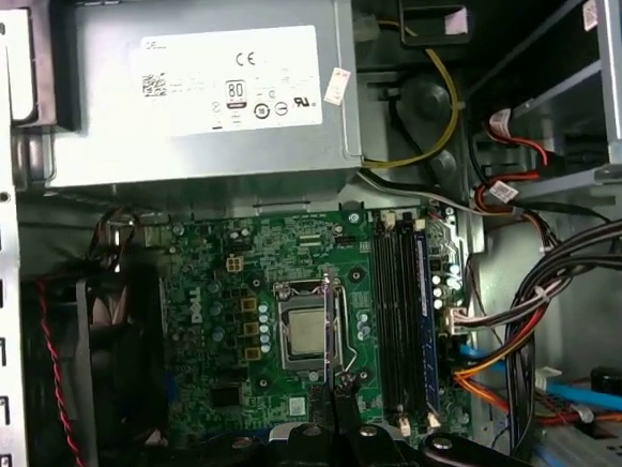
Which of the two, the power supply at (x=200, y=92) or the CPU socket at (x=309, y=333), is further from the camera? Answer: CPU socket
what depth is the spot at pixel (x=560, y=117) at
Use inches. Leave out the unit. Answer: 10.6
I'd like to know the distance between the power supply at (x=200, y=92) and the CPU socket at (x=309, y=333). Use inches. Leave out the unit. Answer: 7.6
From this vantage point, how far off is the fan at (x=104, y=349)? Use inches. Leave out the unit. Answer: 7.9
Depth-wise, the spot at pixel (x=106, y=10) or the spot at pixel (x=136, y=201): which comes first? Answer: spot at pixel (x=106, y=10)
Which is nearer in depth, the spot at pixel (x=463, y=307) or the spot at pixel (x=154, y=197)? Answer: spot at pixel (x=154, y=197)
Estimate, in the real 3D scene, the distance from the spot at pixel (x=546, y=458) to the spot at pixel (x=33, y=91). Use inches. Leave out the unit. Answer: 12.9
